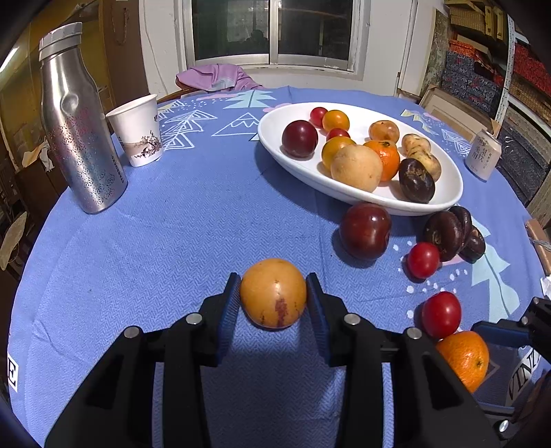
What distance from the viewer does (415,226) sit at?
169mm

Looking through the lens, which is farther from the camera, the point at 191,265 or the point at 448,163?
the point at 448,163

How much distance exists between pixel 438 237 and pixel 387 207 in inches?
2.13

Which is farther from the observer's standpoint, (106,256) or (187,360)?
(106,256)

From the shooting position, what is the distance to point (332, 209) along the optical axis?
18.0 centimetres

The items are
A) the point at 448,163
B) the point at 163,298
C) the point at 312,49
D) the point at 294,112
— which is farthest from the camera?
the point at 312,49

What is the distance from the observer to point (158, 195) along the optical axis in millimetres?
195

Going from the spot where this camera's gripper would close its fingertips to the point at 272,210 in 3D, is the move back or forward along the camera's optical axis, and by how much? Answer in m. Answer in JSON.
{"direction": "forward", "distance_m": 0.048}

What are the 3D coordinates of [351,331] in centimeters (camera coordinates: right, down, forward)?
(3.0, 4.0, 6.9)

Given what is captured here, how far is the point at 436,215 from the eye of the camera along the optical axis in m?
0.14

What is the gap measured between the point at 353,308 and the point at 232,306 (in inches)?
3.08

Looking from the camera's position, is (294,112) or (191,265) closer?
(191,265)

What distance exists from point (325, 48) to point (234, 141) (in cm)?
136.6

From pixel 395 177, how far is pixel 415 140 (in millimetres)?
87

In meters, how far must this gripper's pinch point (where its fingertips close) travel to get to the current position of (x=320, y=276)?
0.03

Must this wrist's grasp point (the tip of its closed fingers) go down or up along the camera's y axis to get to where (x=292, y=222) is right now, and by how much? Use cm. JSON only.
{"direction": "up", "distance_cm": 3.8}

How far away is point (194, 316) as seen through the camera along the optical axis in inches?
3.09

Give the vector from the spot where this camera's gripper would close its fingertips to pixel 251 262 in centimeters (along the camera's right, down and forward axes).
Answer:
(-1.4, -1.0, 1.5)

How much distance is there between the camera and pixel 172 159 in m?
0.24

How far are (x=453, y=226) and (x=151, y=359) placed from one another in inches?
8.10

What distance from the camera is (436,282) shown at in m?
0.13

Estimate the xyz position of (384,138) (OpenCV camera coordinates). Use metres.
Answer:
(0.146, -0.115, 0.230)

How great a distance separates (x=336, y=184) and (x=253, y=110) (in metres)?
0.28

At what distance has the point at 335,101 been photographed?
0.40m

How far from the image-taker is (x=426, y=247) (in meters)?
0.12

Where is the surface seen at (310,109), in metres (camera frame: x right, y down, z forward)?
(0.059, -0.181, 0.287)

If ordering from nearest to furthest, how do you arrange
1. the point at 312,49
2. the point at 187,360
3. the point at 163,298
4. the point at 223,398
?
the point at 187,360 < the point at 223,398 < the point at 163,298 < the point at 312,49
